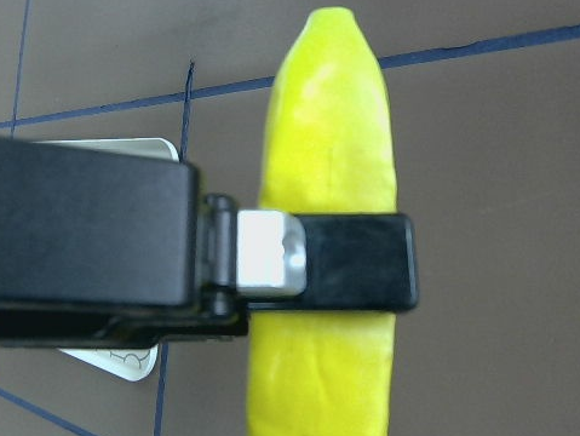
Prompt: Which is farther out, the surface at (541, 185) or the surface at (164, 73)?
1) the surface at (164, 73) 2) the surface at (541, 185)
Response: 1) the surface at (164, 73)

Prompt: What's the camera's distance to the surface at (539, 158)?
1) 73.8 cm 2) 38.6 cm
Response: 2) 38.6 cm

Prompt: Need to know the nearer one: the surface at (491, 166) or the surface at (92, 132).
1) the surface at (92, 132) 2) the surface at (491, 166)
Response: 2) the surface at (491, 166)

